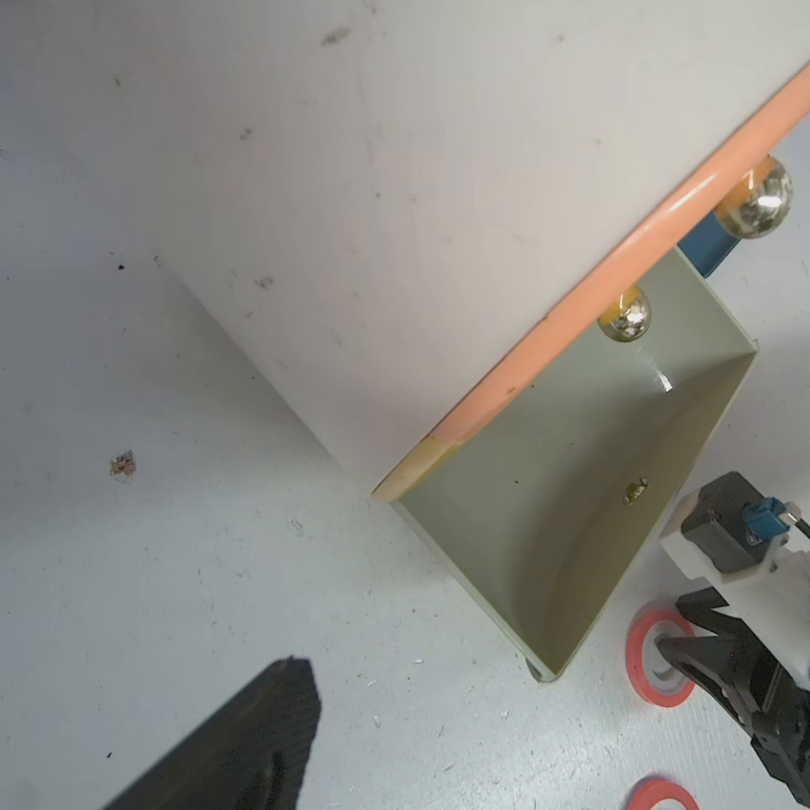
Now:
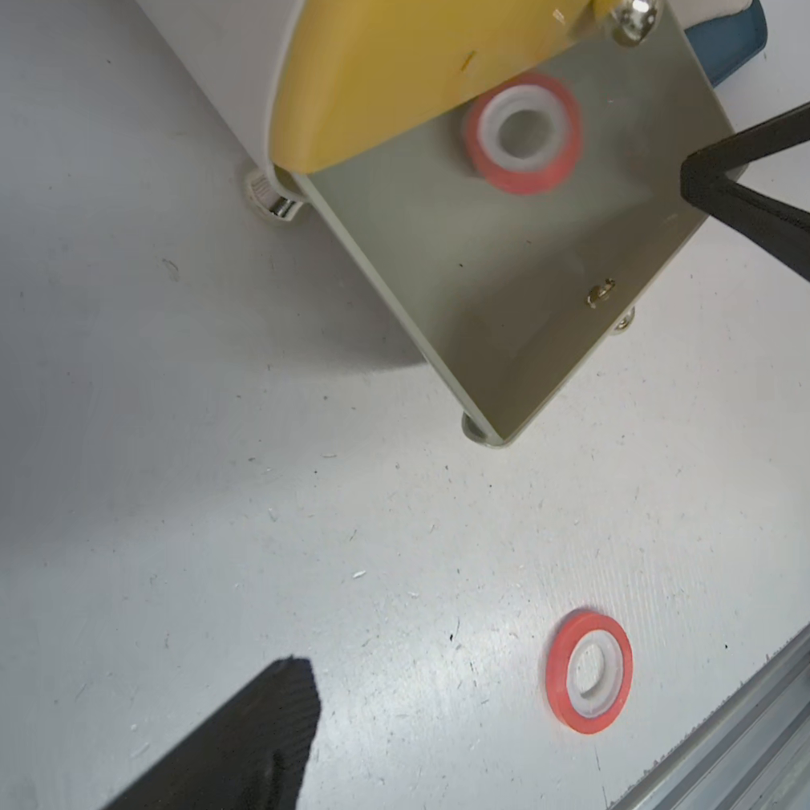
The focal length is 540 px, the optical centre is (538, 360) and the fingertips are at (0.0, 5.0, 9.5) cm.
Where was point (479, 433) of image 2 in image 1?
[536, 672]
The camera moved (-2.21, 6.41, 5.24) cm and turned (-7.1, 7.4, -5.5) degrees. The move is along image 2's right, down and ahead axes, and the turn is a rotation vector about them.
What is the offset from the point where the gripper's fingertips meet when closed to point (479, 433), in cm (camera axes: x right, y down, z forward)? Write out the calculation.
Match in image 1: (536, 672)
Lens distortion: small, but non-square pixels can throw off triangulation
Estimated depth ≈ 17.6 cm
Right of the camera ≈ -1.9 cm
Down from the camera ≈ 2.2 cm
Offset = (right, down, depth) - fingertips = (-1.9, 2.2, 17.6) - (0.0, 5.0, 9.5) = (-1.9, -2.8, 8.1) cm
Between the fingers? no
